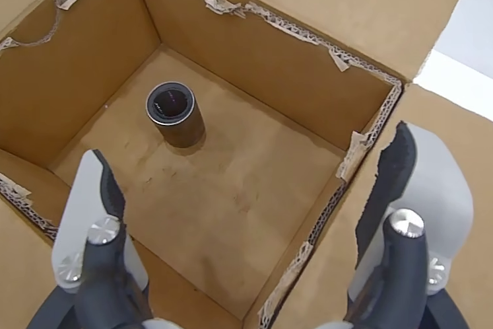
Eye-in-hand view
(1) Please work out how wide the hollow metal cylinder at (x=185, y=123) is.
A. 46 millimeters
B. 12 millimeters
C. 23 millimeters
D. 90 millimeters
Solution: A
